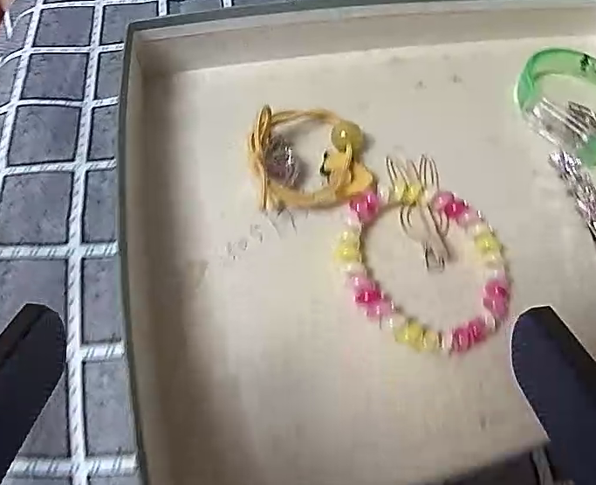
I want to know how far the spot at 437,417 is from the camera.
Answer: Its depth is about 17.5 cm.
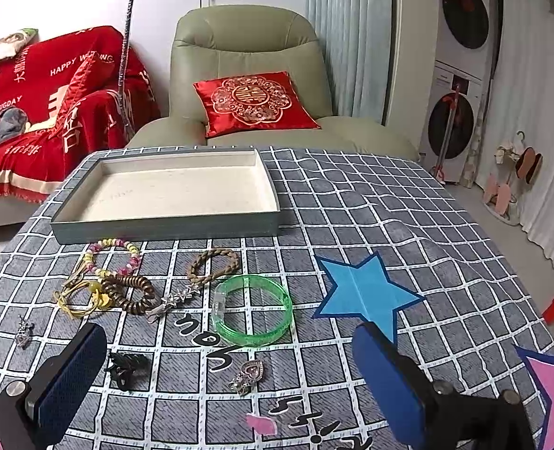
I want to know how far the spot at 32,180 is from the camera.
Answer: Its depth is about 83.0 cm.
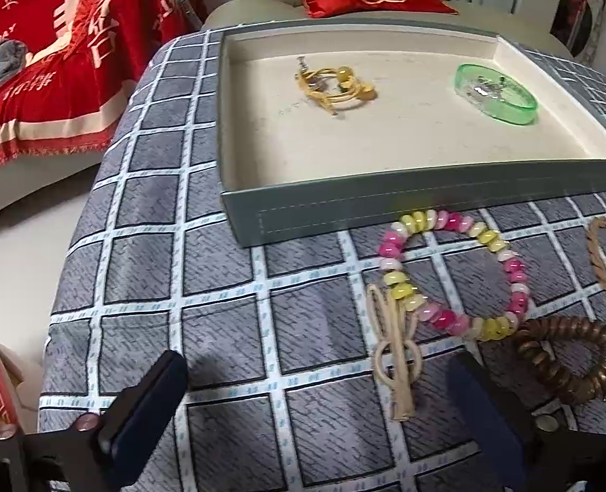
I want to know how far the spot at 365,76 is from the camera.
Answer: Its depth is about 23.0 cm.
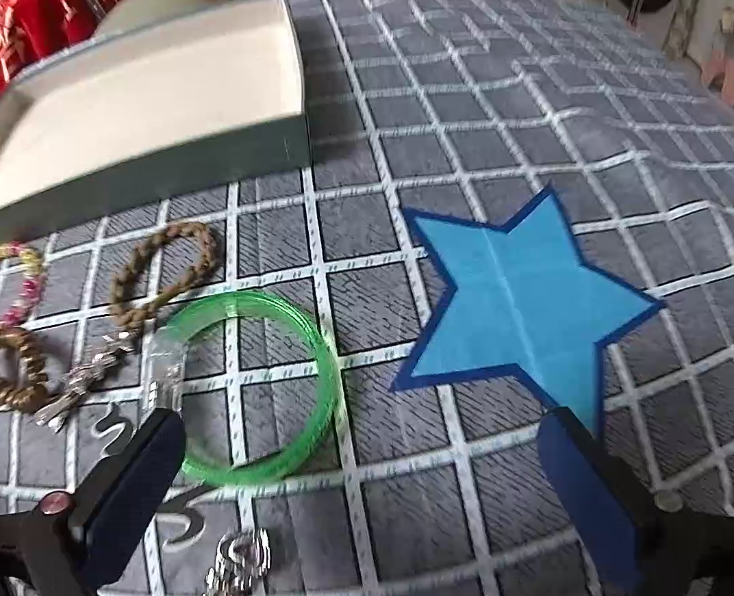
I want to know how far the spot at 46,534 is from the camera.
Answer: Its depth is about 5.1 cm.
